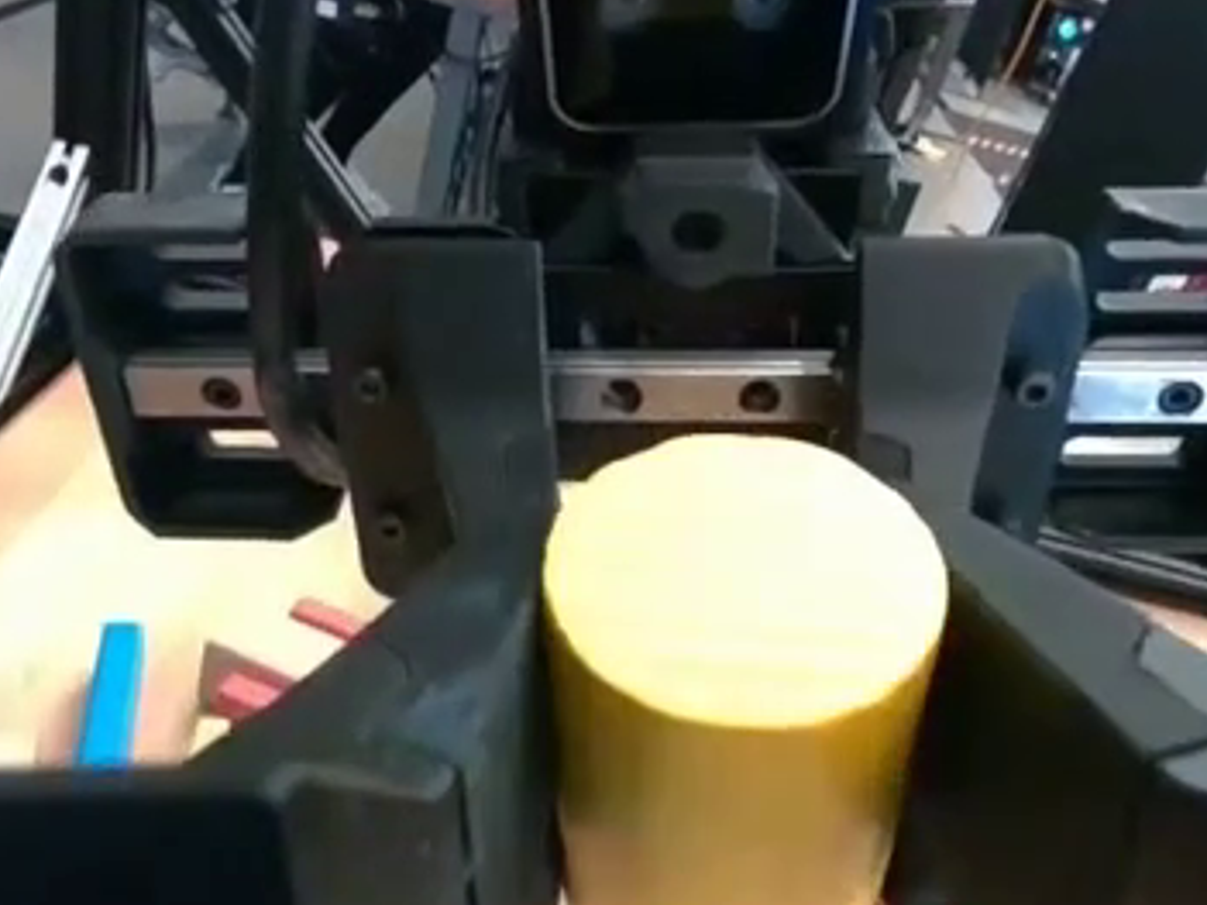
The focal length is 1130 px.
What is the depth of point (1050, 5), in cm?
419.0
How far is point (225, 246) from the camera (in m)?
0.160
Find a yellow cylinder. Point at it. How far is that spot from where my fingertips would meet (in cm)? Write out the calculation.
Where the fingertips would meet: at (698, 554), depth ≈ 10.9 cm
Yellow cylinder: at (744, 576), depth ≈ 8.2 cm
Forward = object depth - fingertip depth = 8.2 - 10.9 = -2.7 cm
Right of the fingertips ≈ 0.1 cm
Down from the fingertips ≈ -0.3 cm
Total distance = √(forward² + right² + down²) = √((-2.7)² + 0.1² + (-0.3)²) = 2.7 cm
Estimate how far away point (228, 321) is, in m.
0.176
